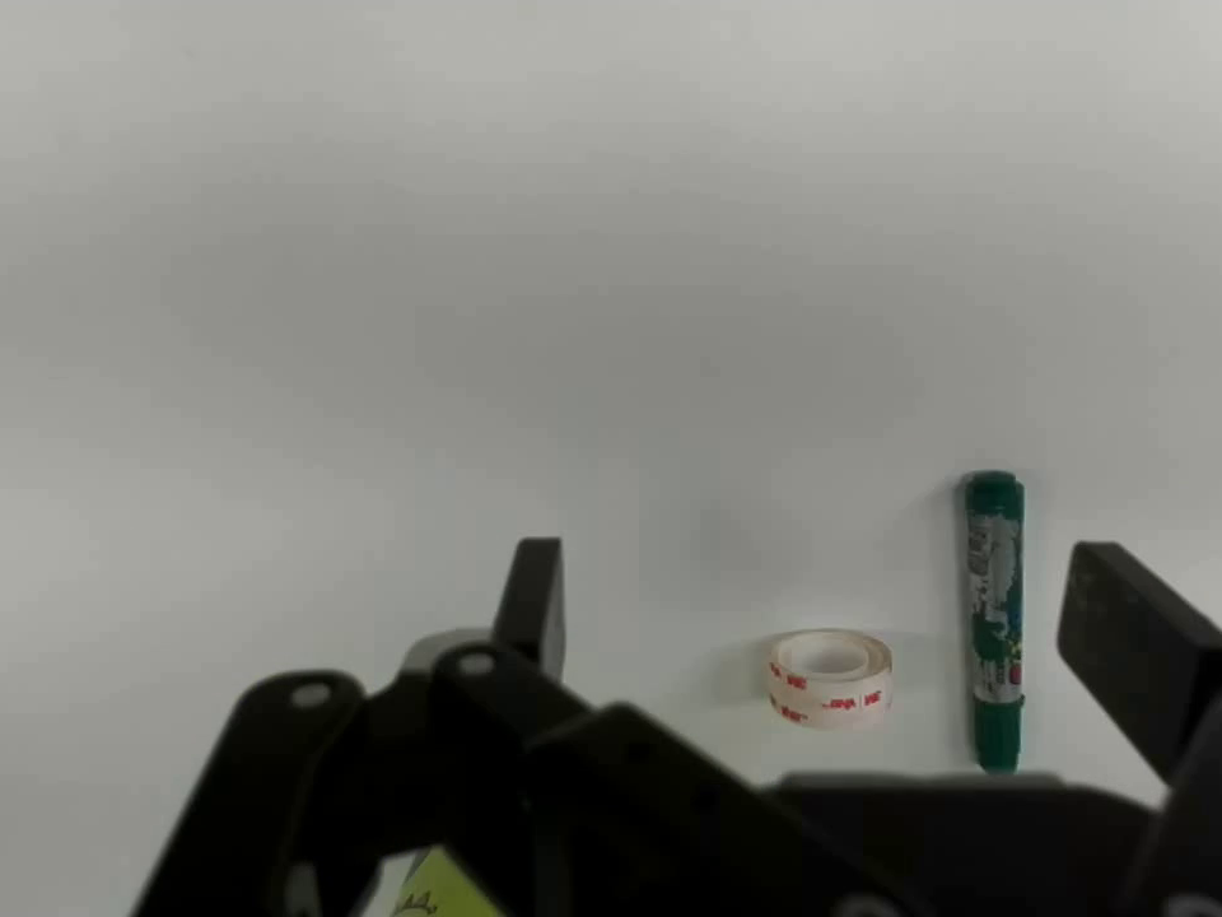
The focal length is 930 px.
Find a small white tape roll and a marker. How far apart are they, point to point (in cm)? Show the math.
Small white tape roll: at (830, 682), depth ≈ 31.9 cm
Marker: at (996, 611), depth ≈ 33.5 cm
Offset across the image ≈ 6.6 cm
Depth offset = 33.5 - 31.9 = 1.6 cm
Total distance = sqrt(offset across the image^2 + depth offset^2) = sqrt(6.6^2 + 1.6^2) = 6.8 cm
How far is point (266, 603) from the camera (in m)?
0.355
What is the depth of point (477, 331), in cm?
32.7
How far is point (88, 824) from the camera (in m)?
0.381
